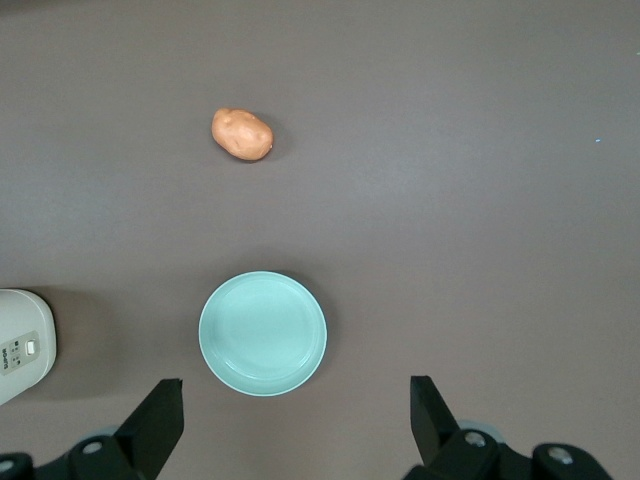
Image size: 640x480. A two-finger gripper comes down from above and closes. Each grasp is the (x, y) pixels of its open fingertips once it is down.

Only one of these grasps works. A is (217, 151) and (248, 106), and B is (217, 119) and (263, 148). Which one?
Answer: A

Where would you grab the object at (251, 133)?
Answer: [[229, 160], [257, 111]]

